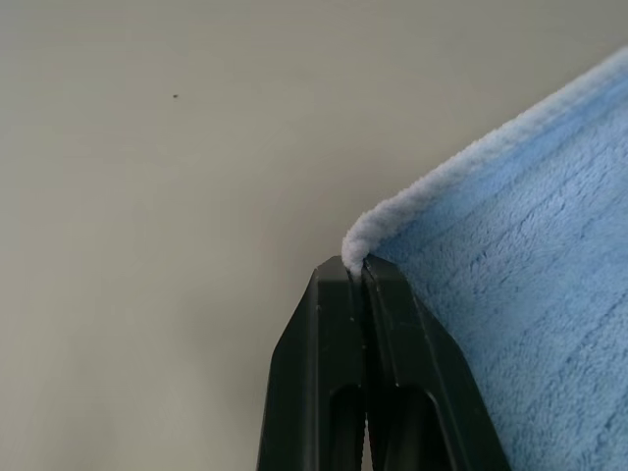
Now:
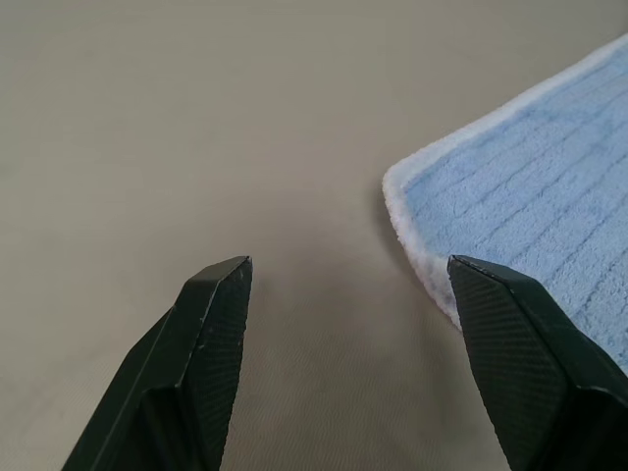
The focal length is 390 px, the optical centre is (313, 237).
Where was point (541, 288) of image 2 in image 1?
on the gripper
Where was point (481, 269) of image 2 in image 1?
on the gripper
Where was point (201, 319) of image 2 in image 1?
on the gripper
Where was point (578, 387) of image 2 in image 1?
on the gripper
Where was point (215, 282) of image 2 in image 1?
on the gripper
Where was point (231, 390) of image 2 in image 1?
on the gripper
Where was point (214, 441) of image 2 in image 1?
on the gripper
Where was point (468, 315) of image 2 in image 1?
on the gripper
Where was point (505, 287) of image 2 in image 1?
on the gripper
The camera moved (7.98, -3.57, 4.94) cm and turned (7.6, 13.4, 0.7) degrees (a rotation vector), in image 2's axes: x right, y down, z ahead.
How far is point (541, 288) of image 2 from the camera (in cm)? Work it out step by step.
In image 1: it moves with the camera, so can't triangulate
Depth by eye ≈ 7.3 cm
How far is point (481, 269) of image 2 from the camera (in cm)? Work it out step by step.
In image 1: it moves with the camera, so can't triangulate
Depth by eye ≈ 8.6 cm
